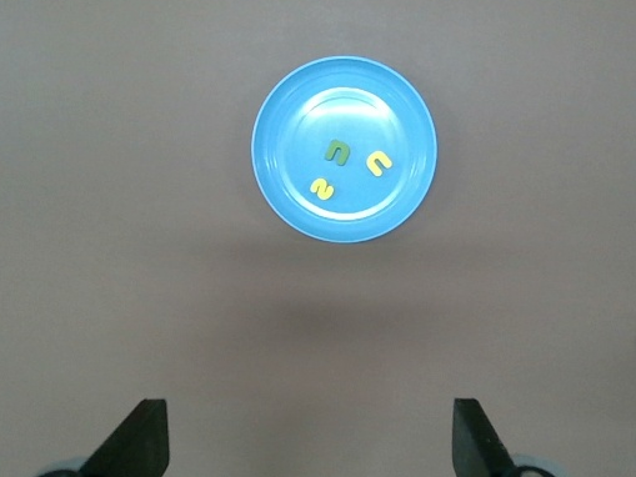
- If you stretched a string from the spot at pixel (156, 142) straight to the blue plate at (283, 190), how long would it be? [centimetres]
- In the real scene, the spot at pixel (156, 142) and the blue plate at (283, 190) are separated by 15.3cm, point to point.
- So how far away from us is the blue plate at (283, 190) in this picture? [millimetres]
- Measured from the camera, the blue plate at (283, 190) is 537mm away.
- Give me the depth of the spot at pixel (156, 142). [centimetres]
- The spot at pixel (156, 142) sits 54.9cm from the camera.
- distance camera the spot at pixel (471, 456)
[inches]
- The range from the camera to the spot at pixel (471, 456) is 5.0in.
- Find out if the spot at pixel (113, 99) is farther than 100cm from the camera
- No.
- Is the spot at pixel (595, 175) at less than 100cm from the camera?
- Yes.
